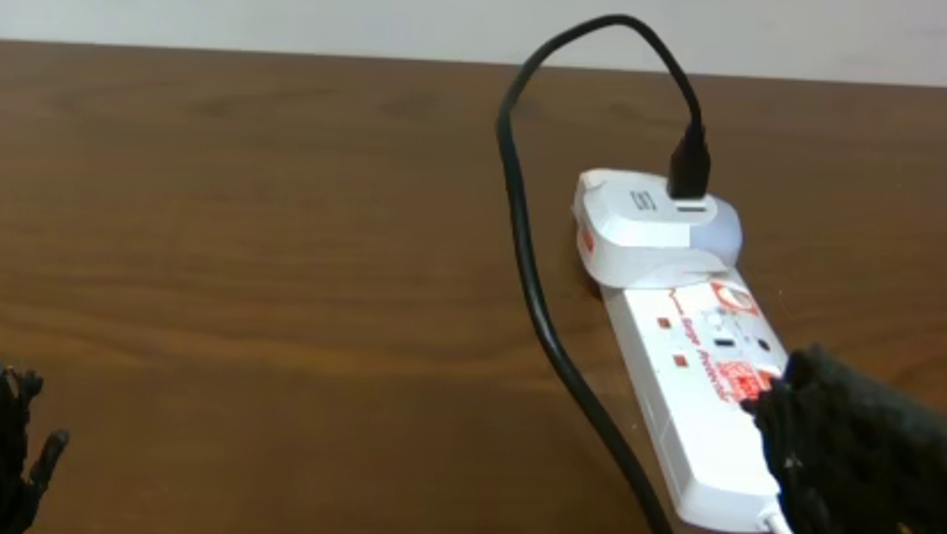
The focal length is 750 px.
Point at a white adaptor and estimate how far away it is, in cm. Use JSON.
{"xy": [656, 242], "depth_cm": 33.1}
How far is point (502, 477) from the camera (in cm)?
28.2
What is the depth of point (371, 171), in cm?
46.9
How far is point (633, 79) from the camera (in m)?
0.606
